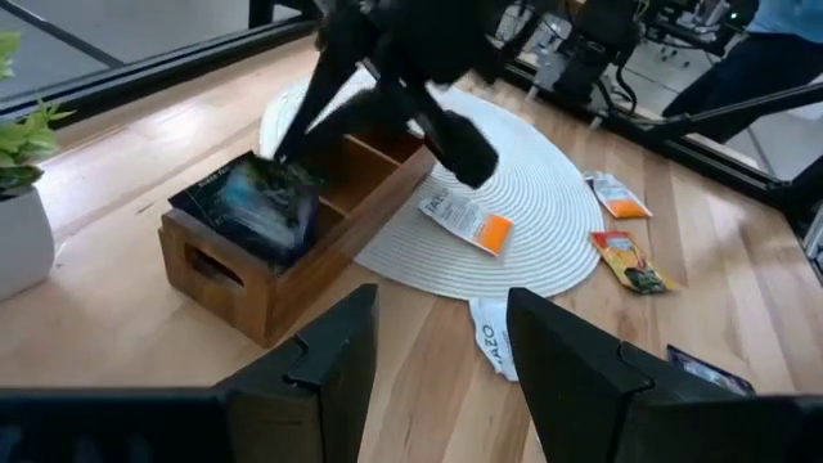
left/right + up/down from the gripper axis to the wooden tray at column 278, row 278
Left: 8.2 centimeters; down: 4.1 centimeters.

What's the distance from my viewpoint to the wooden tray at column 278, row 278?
Around 22.1 centimeters.

